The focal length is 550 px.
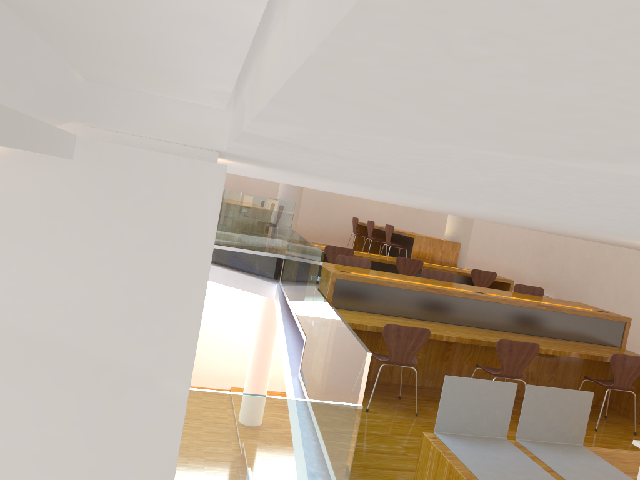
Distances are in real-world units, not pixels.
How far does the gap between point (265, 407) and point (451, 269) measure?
557cm

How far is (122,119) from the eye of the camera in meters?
1.14

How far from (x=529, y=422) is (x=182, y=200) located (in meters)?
2.76

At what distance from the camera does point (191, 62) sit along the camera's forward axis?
2.56ft

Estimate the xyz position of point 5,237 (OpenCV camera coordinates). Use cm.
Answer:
(-66, 0, 116)

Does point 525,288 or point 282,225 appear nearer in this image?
point 525,288

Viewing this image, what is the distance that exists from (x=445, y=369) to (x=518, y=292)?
1643mm

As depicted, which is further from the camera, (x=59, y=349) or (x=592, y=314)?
(x=592, y=314)

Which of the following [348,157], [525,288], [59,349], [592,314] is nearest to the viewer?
[348,157]

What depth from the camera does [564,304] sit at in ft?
19.1

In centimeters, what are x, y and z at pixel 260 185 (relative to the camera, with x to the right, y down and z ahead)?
(-123, -113, 1145)

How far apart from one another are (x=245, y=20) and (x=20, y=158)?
815 millimetres

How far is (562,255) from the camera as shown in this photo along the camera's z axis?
8935mm

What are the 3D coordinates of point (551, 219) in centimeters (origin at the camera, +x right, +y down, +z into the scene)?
(67, -6, 160)

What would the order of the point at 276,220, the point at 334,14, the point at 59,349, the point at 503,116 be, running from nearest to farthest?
the point at 334,14 < the point at 503,116 < the point at 59,349 < the point at 276,220

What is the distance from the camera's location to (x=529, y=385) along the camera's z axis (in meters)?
3.20

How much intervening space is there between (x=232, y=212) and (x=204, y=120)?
658cm

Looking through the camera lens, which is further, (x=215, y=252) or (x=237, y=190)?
(x=237, y=190)

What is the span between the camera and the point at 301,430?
282cm

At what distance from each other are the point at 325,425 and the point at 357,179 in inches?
72.8

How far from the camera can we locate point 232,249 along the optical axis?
25.4 feet

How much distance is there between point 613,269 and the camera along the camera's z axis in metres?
7.84

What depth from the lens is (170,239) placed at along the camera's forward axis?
48.4 inches
